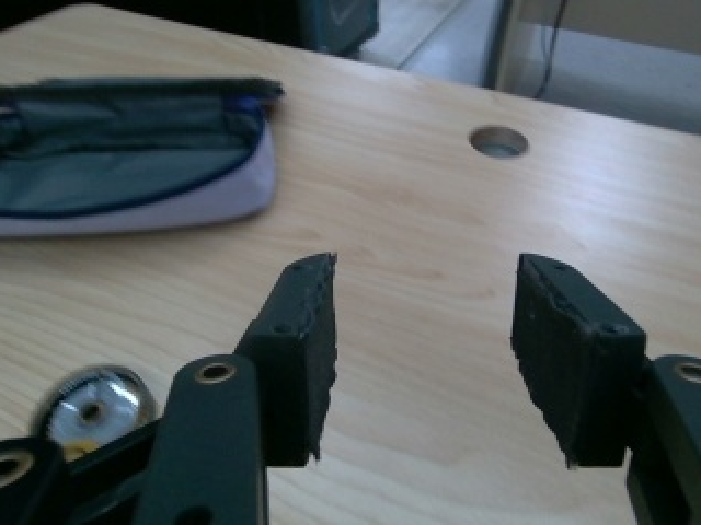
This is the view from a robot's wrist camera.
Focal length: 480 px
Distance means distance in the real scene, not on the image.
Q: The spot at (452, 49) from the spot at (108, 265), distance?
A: 1994 mm
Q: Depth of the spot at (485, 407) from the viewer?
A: 229 mm
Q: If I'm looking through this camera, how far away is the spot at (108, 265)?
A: 303 mm
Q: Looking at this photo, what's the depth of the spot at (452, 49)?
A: 1982 mm
